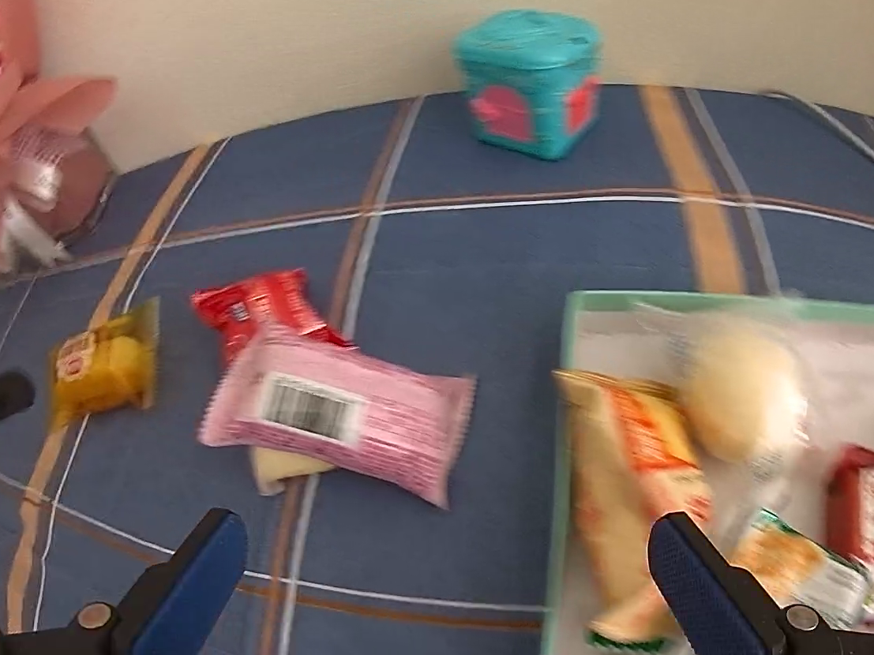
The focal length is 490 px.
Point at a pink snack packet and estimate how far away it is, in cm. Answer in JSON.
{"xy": [345, 407], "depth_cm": 18.1}
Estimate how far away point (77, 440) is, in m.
0.27
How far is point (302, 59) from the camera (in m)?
0.35
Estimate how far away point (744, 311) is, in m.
0.19
